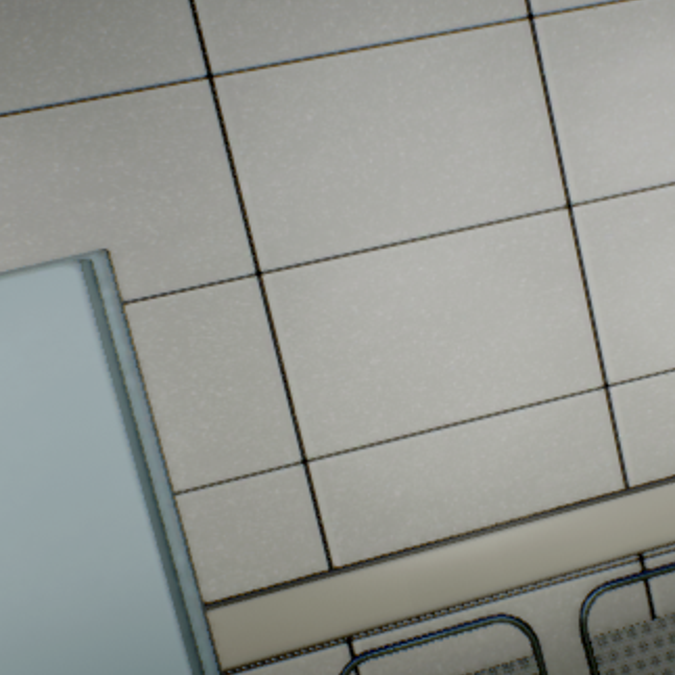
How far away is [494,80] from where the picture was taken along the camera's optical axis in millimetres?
1660

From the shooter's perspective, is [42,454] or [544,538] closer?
[42,454]

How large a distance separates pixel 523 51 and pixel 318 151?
583 mm

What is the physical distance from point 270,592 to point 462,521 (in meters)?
0.52

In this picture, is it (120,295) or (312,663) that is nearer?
(120,295)

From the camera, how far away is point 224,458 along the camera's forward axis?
1.73 meters

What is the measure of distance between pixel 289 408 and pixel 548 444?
0.68 metres

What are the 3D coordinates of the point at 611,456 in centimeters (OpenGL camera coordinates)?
(74, -32, -172)

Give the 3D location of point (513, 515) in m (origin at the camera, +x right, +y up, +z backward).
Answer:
(0.47, -0.47, -1.73)

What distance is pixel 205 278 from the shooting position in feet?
5.60

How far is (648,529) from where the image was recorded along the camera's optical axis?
1.68 metres

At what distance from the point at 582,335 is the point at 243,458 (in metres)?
0.93

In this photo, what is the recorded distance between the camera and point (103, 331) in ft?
4.97

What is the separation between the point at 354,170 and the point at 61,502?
101cm

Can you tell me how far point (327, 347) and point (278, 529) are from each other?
0.48 metres

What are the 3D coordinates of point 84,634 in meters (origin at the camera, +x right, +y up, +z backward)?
(-0.54, -0.65, -1.56)

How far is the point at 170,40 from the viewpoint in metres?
1.67

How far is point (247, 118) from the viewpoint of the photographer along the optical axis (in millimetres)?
1679

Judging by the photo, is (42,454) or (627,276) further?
(627,276)

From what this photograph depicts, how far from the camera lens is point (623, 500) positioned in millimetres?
1676

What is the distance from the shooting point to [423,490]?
1.73m
